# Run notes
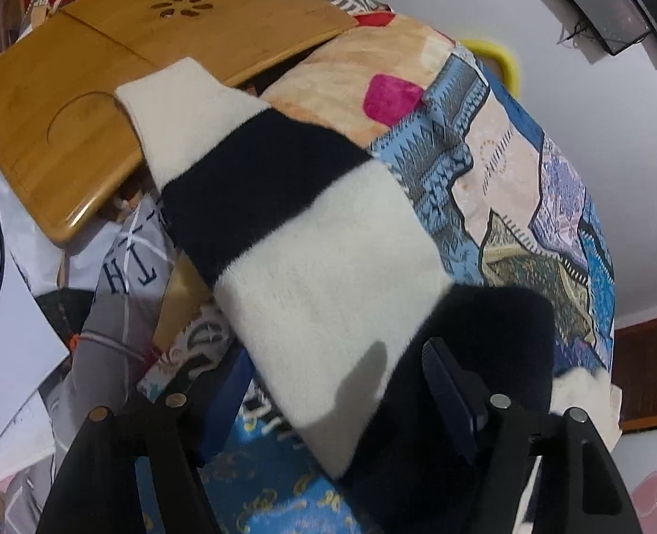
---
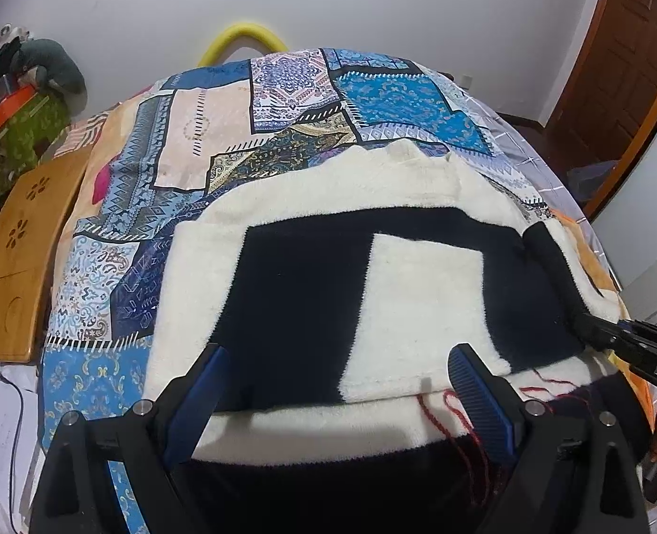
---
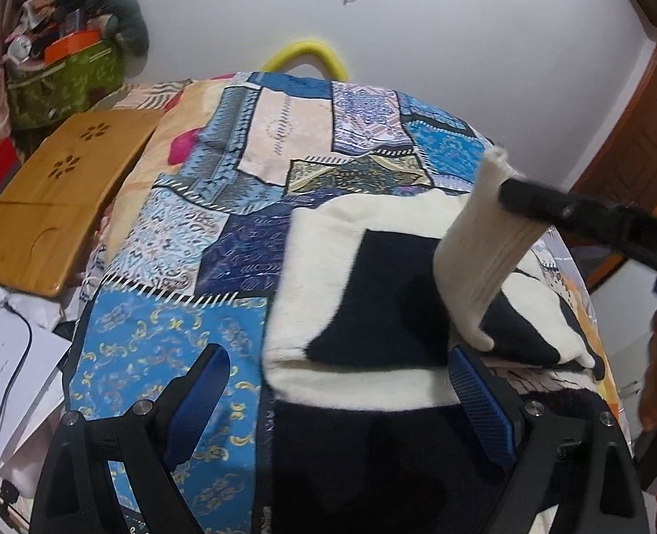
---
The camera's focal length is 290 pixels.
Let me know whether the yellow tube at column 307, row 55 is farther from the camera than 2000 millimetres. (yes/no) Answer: no
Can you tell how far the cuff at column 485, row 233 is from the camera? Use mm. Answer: approximately 149 millimetres
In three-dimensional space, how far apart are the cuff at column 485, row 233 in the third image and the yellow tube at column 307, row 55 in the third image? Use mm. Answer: approximately 1416 millimetres
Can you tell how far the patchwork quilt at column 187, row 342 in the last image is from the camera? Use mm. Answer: approximately 234 millimetres
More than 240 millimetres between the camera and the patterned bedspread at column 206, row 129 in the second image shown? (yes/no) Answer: yes
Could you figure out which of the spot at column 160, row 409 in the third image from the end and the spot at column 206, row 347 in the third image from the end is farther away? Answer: the spot at column 206, row 347 in the third image from the end
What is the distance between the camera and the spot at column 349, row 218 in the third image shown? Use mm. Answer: approximately 303 millimetres
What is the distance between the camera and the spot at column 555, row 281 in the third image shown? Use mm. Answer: approximately 441 millimetres
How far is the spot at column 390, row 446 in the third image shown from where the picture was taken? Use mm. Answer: approximately 156 millimetres
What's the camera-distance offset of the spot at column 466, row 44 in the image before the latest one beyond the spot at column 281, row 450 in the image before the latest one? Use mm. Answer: approximately 1036 millimetres
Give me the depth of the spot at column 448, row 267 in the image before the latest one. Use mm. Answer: approximately 216 millimetres
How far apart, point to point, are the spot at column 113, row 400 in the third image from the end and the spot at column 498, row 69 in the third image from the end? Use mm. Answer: approximately 1426 millimetres
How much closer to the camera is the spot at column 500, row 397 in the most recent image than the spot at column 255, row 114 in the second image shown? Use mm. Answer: 389 millimetres
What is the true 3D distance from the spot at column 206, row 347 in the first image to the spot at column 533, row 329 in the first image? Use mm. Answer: approximately 148 millimetres
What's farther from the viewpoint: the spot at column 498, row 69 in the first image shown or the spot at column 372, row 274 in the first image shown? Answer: the spot at column 498, row 69 in the first image shown
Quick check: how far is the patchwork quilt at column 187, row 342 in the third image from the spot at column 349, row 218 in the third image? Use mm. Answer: approximately 202 millimetres
